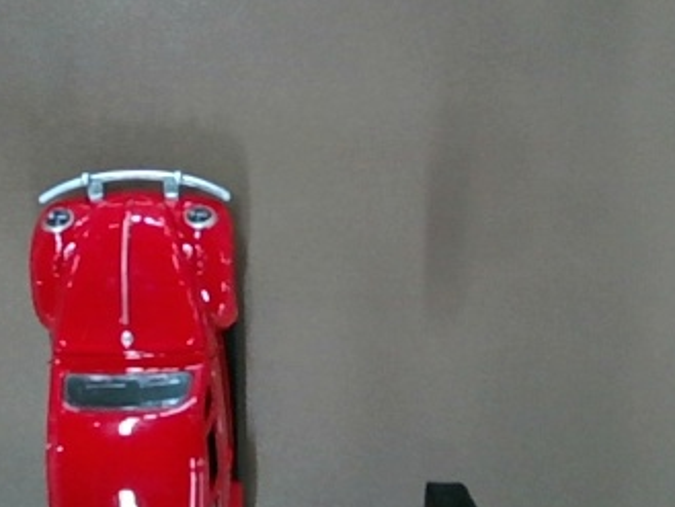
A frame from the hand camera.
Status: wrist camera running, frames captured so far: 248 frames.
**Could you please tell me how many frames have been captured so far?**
So far, 248 frames have been captured.

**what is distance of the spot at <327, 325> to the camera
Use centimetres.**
The spot at <327, 325> sits about 19.7 cm away.

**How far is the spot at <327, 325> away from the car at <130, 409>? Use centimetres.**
Looks like 5.5 cm.

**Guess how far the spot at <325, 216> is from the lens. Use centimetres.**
That's 19.1 cm.

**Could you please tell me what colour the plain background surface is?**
The background surface is greyish brown.

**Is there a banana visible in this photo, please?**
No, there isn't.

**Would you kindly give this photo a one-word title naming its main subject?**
Car

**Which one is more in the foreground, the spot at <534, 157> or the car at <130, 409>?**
That's the car at <130, 409>.

